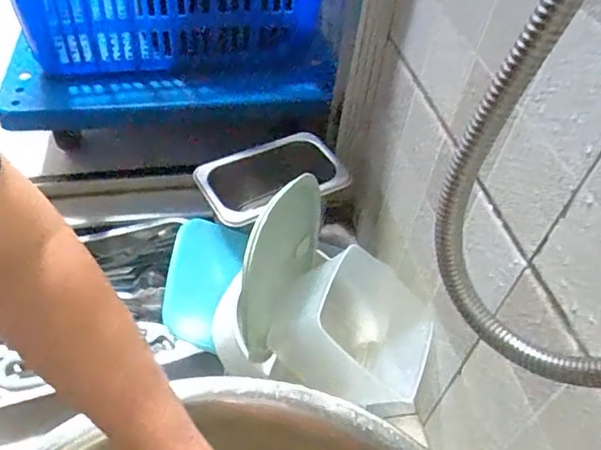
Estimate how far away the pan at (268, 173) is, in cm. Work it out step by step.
Edges: (207, 203), (334, 153)
True span ≈ 16.5 cm
Span in the image = √((334 - 207)² + (203 - 153)²) = 136 px
Focal length ≈ 530 px
Distance = focal length × true span / span in the image = 530 × 16.5 / 136 = 64.3 cm
